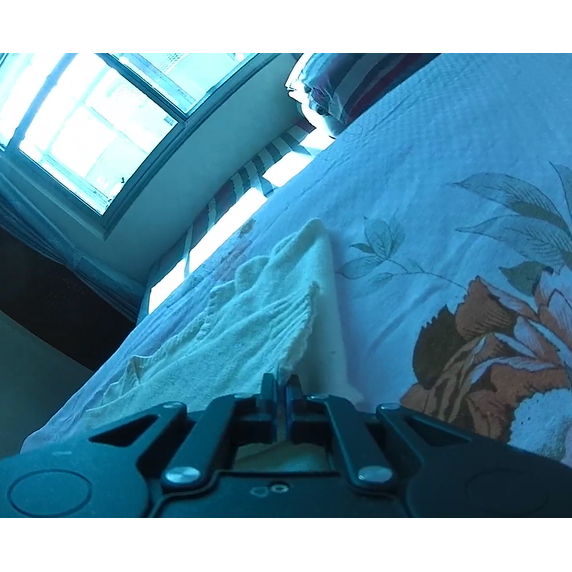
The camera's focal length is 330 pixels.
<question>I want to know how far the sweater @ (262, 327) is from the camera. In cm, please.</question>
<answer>19.2</answer>
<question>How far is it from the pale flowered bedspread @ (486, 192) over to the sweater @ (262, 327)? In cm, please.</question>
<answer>15.7</answer>
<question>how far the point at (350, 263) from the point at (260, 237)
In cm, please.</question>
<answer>14.4</answer>
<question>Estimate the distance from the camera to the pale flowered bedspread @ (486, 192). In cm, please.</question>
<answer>16.1</answer>
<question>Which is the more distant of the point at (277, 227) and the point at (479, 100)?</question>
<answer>point at (277, 227)</answer>
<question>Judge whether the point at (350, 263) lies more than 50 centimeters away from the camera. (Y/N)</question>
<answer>N</answer>
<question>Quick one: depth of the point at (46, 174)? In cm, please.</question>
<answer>160.1</answer>
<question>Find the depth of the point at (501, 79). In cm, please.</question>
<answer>19.8</answer>
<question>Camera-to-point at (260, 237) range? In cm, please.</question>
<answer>33.7</answer>
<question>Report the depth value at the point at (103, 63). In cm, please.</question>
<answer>132.4</answer>
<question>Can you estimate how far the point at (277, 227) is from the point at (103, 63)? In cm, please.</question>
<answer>187.6</answer>
